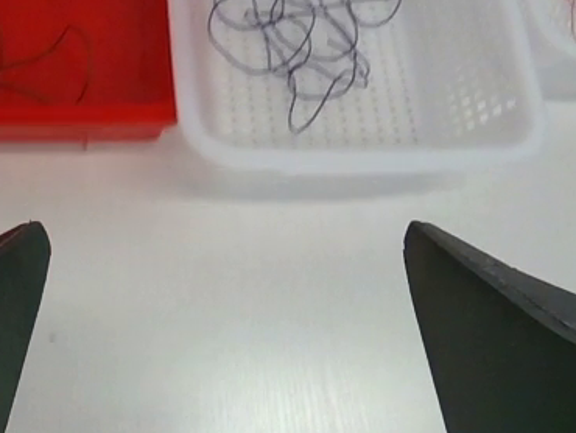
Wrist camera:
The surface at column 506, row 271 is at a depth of 11.4 cm.
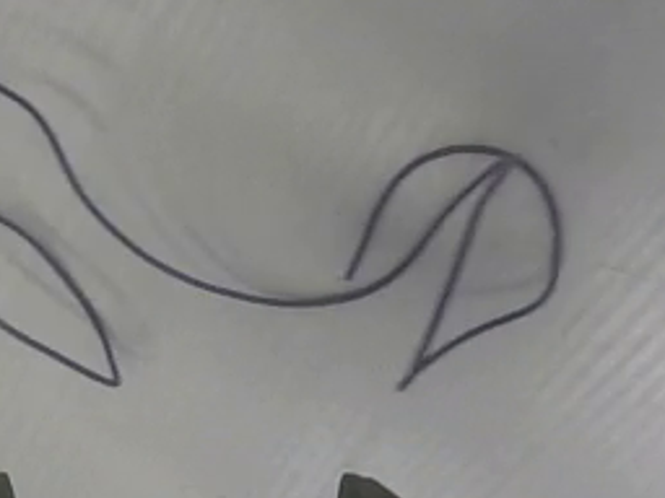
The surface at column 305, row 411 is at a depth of 26.3 cm.
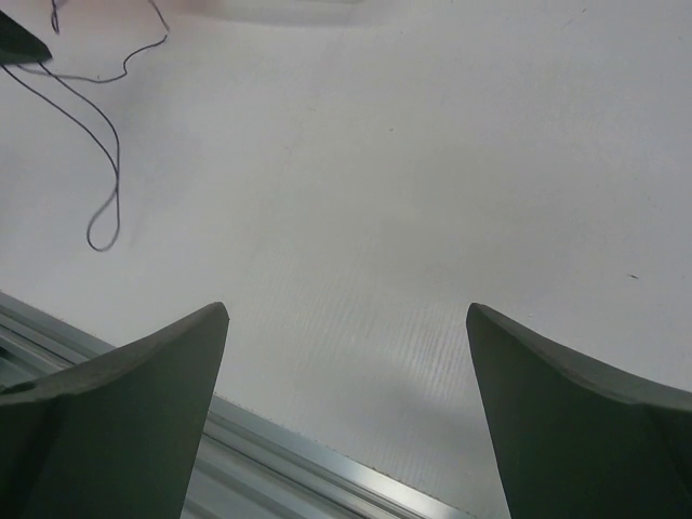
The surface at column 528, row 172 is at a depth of 31.7 cm.
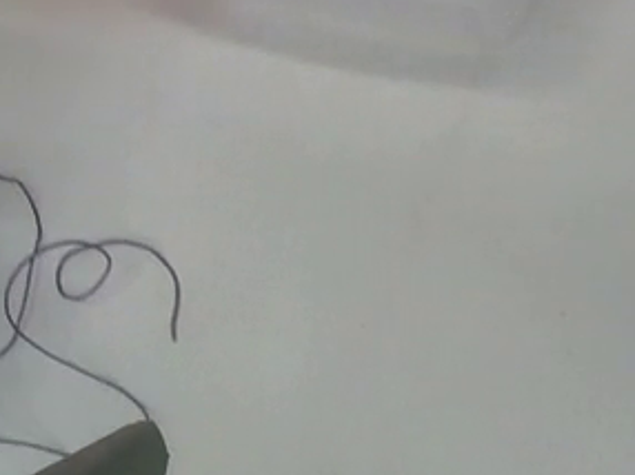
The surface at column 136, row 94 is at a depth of 54.8 cm.
